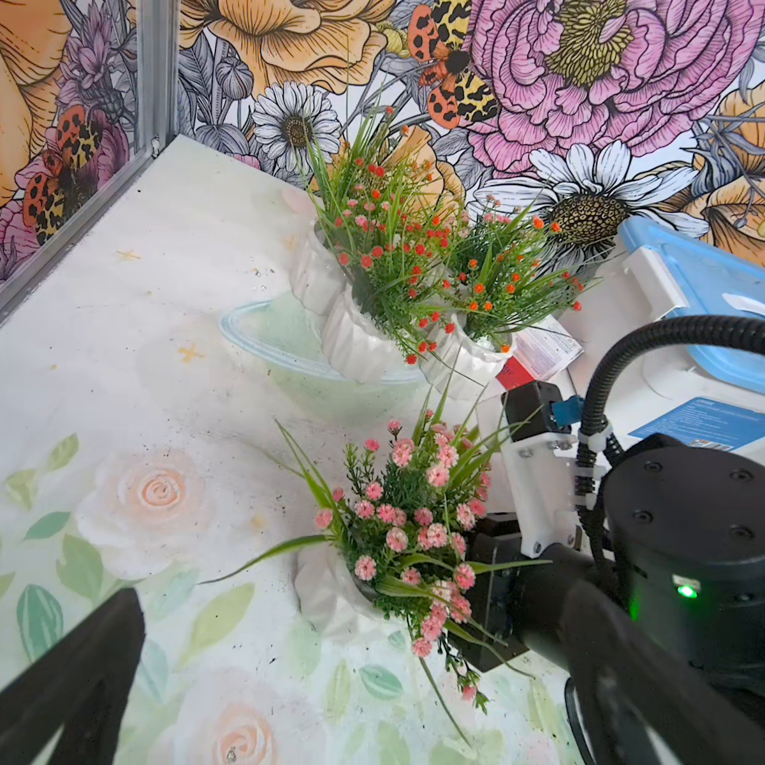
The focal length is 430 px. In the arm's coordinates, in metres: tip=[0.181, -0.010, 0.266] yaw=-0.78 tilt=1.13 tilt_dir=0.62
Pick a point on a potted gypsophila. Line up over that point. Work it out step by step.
Potted gypsophila: pixel (392, 537)
Going straight down, the gripper lands at: (234, 676)
Offset right in the image ≈ 0.061 m
Offset up in the image ≈ 0.053 m
Image right, in the arm's axes = (cos(yaw), sin(yaw)) = (cos(-0.78), sin(-0.78)) = (0.711, -0.703)
Image up, in the arm's axes = (-sin(yaw), cos(yaw)) = (0.703, 0.711)
Move = offset right × image right + offset up × image up = 0.061 × (0.711, -0.703) + 0.053 × (0.703, 0.711) = (0.081, -0.005) m
Goal = tip + move = (0.181, -0.010) + (0.081, -0.005) = (0.262, -0.015) m
Distance to move = √(0.081² + (-0.005)²) = 0.081 m
Lined up to begin with (within 0.02 m)? 0.081 ≥ 0.02, so no
